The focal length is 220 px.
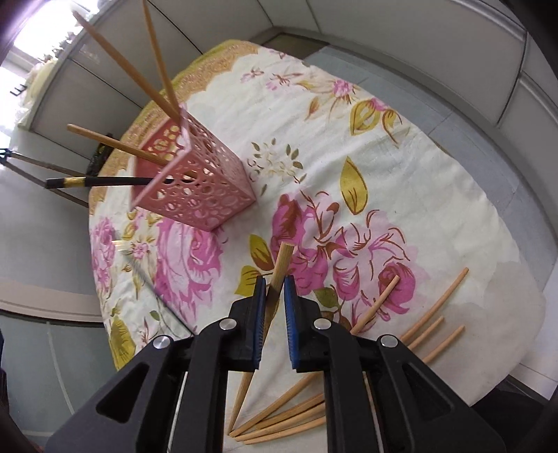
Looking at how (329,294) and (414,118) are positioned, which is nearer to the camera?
(329,294)

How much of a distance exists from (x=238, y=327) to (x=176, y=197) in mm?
129

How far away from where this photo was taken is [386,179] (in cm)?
16.5

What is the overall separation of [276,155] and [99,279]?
0.442 meters

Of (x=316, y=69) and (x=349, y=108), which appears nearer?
(x=349, y=108)

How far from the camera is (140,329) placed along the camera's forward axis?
252mm

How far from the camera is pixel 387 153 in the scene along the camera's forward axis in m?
0.168

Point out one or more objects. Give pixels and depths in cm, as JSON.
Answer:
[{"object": "pink holder", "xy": [202, 187], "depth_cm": 17.0}]

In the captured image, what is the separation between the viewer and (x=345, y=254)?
0.168 m

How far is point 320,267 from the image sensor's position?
17.5 centimetres

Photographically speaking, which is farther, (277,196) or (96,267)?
(96,267)

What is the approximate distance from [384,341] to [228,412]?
21.0cm

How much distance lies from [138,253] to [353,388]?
0.342 metres

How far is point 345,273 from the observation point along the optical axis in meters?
0.164

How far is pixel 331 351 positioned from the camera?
0.063 metres

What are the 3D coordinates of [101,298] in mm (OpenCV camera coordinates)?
(-367, 143, 327)

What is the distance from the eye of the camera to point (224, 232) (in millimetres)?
226

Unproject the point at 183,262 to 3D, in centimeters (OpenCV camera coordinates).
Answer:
(-11.1, 3.9, 24.2)
